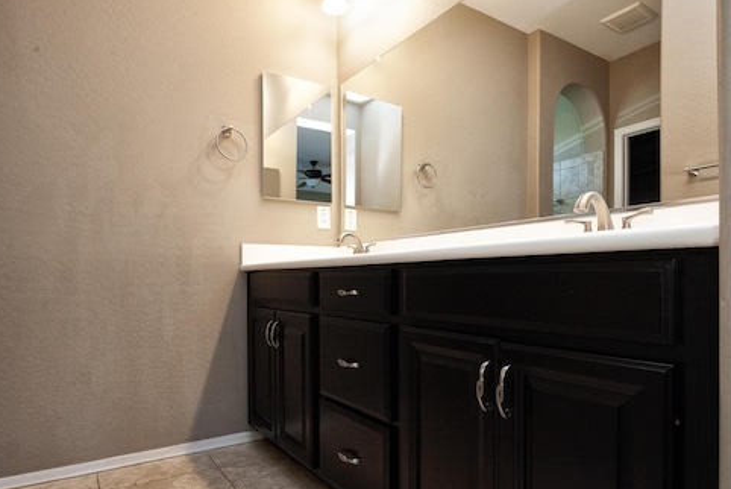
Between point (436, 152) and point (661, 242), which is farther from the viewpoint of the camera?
point (436, 152)

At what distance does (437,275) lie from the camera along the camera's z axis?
0.97 m

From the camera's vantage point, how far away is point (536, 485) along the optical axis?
748 mm

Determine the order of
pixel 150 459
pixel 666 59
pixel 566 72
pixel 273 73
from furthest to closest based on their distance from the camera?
1. pixel 273 73
2. pixel 150 459
3. pixel 566 72
4. pixel 666 59

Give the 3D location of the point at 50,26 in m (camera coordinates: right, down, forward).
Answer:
(-1.15, -0.79, 1.58)

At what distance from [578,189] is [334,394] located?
0.95m

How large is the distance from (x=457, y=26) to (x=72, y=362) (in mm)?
1935

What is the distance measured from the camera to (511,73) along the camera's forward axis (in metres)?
1.55

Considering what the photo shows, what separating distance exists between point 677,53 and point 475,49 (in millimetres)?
692

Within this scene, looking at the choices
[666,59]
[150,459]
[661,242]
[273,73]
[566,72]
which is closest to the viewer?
[661,242]

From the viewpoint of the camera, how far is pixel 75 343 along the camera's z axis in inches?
61.5

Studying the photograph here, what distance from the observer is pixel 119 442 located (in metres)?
1.61

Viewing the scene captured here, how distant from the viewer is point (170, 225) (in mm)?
1770

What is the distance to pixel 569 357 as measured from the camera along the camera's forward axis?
2.37 feet

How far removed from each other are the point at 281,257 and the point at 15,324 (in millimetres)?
1032

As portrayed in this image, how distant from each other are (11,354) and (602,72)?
2.11 meters

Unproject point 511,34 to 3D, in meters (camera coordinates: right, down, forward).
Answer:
(0.49, -0.71, 1.56)

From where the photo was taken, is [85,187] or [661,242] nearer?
[661,242]

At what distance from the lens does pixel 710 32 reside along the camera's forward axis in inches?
42.9

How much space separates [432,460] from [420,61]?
156 centimetres

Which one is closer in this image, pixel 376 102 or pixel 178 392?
pixel 178 392

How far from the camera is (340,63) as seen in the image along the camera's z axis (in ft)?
7.42

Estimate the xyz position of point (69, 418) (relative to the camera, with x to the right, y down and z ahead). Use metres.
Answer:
(-1.11, 0.65, 1.53)
